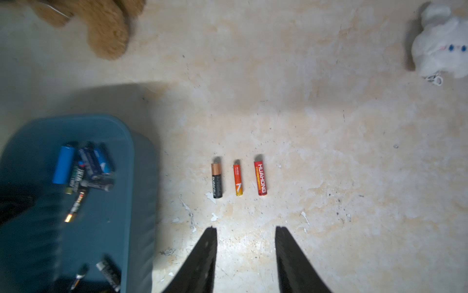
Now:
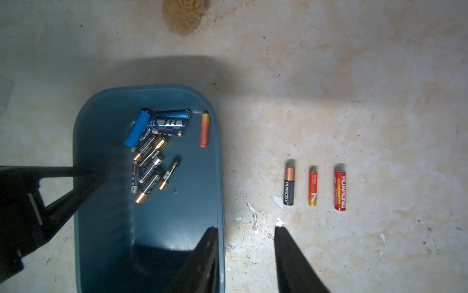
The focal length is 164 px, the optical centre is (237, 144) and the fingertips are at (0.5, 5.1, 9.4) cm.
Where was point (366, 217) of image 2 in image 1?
[287, 198]
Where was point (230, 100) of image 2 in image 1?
[158, 111]
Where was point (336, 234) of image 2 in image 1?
[264, 219]
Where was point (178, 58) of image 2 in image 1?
[109, 79]
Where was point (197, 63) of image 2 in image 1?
[127, 82]
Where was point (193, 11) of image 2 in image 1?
[115, 39]
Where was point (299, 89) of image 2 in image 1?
[217, 95]
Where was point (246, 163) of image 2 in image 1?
[178, 166]
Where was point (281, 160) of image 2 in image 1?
[209, 159]
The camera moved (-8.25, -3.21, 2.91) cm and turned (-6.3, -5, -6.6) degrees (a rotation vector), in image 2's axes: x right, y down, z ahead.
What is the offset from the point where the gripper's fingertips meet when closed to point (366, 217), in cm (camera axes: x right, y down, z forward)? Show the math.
Match in image 1: (287, 198)
Lens distortion: small
With the camera's turn undone = (287, 198) rotated by (6.3, 5, 6.6) degrees = (296, 186)
Shift in x = 296 - 366 = -70 px
Pixels from centre = 296 - 237 = 59 px
Depth = (focal length × move right - pixels from centre × move ahead) / shift = (164 × (-8.25) - 59 × 2.91) / (-70) = (-1353 - 171.69) / (-70) = -1524.69 / (-70) = 21.8 cm
Right of the camera ≈ 17.1 cm
Down from the camera ≈ 9.0 cm
From the fingertips = (right, down, depth) - fingertips = (17.1, 9.0, 21.8) - (0.5, 5.1, 9.4) = (16.6, 3.9, 12.4) cm
Between the fingers? no
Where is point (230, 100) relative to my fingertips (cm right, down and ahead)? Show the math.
Match in image 1: (158, 111)
Lens distortion: small
With the camera's turn undone = (158, 111) rotated by (6.3, 5, 6.6) degrees = (178, 85)
Shift in x = 178 - 230 = -52 px
Pixels from centre = 178 - 237 = -59 px
Depth = (focal length × move right - pixels from centre × move ahead) / shift = (164 × (-8.25) - (-59) × 2.91) / (-52) = (-1353 - (-171.69)) / (-52) = -1181.31 / (-52) = 22.7 cm
Right of the camera ≈ -1.0 cm
Down from the camera ≈ -5.6 cm
From the fingertips = (right, down, depth) - fingertips = (-1.0, -5.6, 22.7) - (0.5, 5.1, 9.4) = (-1.5, -10.7, 13.3) cm
Between the fingers? no
